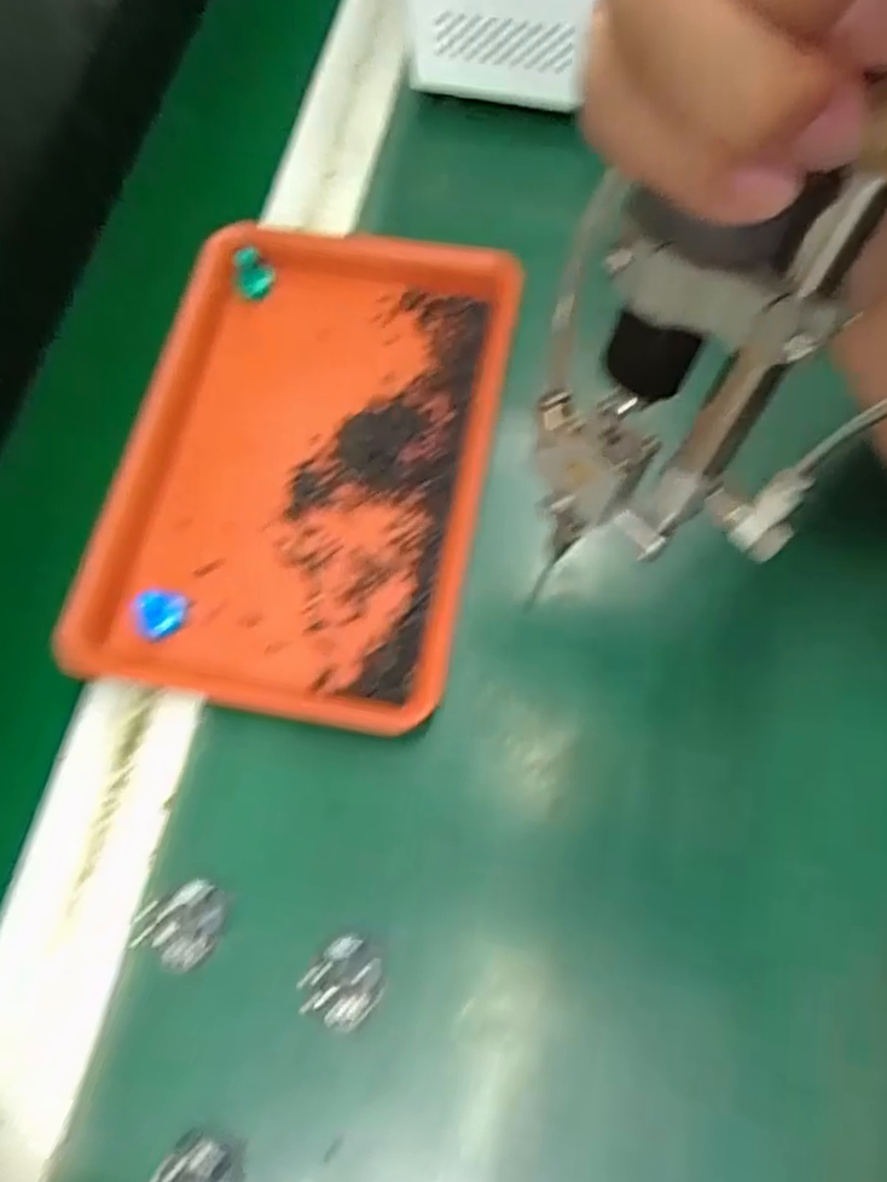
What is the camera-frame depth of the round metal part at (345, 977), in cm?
28.2
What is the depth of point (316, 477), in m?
0.348
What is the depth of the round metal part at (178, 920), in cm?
29.3
